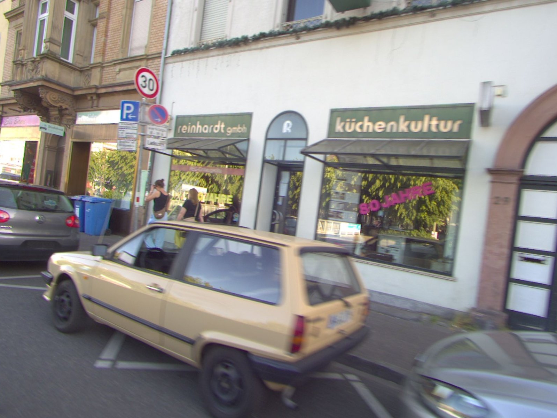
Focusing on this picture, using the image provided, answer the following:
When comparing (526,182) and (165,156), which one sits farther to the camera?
(165,156)

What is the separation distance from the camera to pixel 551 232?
5073 mm

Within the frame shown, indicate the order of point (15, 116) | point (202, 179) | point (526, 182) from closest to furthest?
point (526, 182)
point (202, 179)
point (15, 116)

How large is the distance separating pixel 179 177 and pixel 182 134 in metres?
1.21

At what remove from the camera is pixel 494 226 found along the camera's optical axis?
17.3 ft

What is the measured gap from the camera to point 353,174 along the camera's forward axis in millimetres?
7144

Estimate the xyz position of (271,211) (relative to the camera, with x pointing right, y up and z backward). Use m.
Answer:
(-0.18, -0.05, -8.42)

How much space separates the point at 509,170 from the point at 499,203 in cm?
51

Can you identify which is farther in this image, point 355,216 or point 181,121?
point 181,121

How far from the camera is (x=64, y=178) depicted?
12.7 meters

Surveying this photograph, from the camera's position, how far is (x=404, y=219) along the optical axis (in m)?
11.5

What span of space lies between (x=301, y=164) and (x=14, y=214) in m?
5.43

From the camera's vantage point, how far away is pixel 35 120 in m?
14.3

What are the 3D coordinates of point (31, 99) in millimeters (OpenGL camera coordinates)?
(-9045, 3866, -13259)

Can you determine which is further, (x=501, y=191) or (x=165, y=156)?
(x=165, y=156)

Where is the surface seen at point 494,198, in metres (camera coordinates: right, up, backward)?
(3.47, 0.17, -5.33)

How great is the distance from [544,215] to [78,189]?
45.0ft

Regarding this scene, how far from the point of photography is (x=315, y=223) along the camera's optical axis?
7139 millimetres

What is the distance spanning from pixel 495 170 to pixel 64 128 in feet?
44.5

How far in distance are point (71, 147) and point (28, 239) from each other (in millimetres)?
7863

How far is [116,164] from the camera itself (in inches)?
556

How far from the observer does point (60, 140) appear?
1390cm

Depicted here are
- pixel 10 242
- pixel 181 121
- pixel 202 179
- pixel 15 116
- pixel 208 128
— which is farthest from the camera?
pixel 15 116
